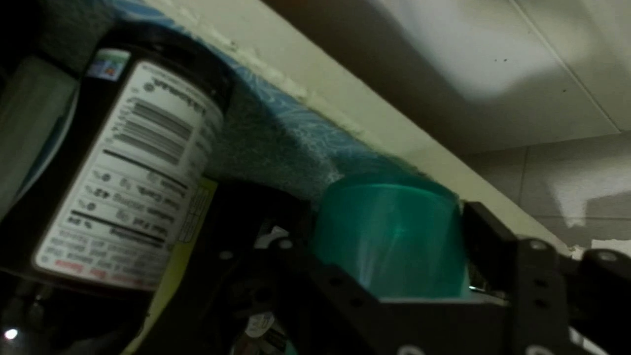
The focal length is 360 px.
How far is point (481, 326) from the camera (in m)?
0.087
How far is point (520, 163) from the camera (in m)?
0.370
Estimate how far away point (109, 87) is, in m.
0.102
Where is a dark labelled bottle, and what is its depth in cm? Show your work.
Location: (133, 162)
Edges: (66, 287), (171, 30)
Apparent size = √((171 − 66)² + (287 − 30)²) = 278 px
Actual size ≈ 7.7 cm
Depth = focal length × actual size ÷ apparent size = 360 × 7.7 ÷ 278 = 10.0 cm
